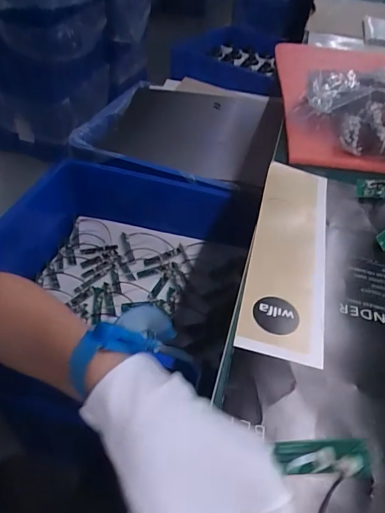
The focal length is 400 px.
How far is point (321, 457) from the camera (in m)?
0.206
